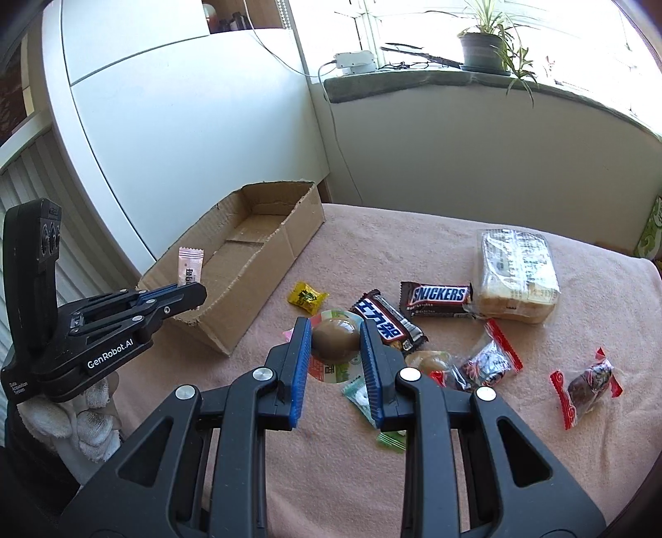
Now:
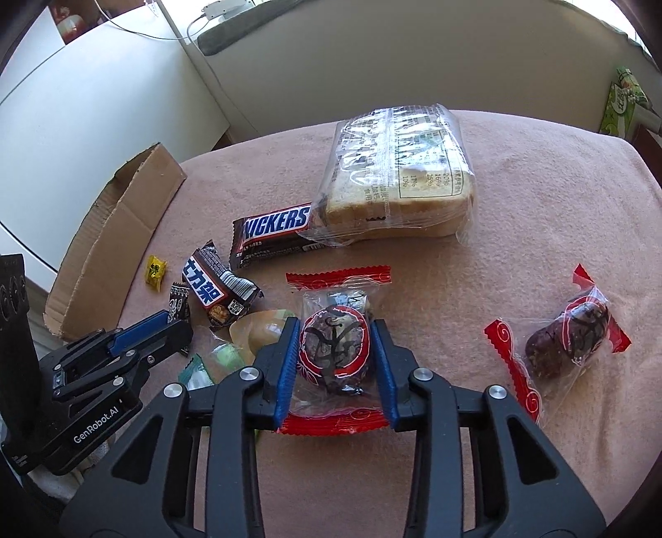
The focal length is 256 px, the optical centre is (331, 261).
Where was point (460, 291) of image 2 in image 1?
[539, 355]
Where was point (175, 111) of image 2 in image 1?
[291, 144]
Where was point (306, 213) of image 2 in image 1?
[463, 293]
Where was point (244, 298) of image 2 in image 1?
[414, 340]
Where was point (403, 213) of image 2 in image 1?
[524, 307]
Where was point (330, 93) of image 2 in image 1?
[430, 174]
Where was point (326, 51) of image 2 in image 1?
[437, 136]
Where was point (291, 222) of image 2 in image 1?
[454, 296]
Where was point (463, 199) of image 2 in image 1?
[552, 305]
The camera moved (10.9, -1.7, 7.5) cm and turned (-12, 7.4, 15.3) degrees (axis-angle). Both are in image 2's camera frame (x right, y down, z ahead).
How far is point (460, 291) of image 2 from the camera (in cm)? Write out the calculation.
Match in image 1: (539, 355)
Lens distortion: too large to triangulate
Depth by eye ≈ 12.1 cm
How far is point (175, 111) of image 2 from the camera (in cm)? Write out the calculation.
Match in image 1: (291, 144)
Lens distortion: too large to triangulate
Depth by eye ≈ 47.4 cm
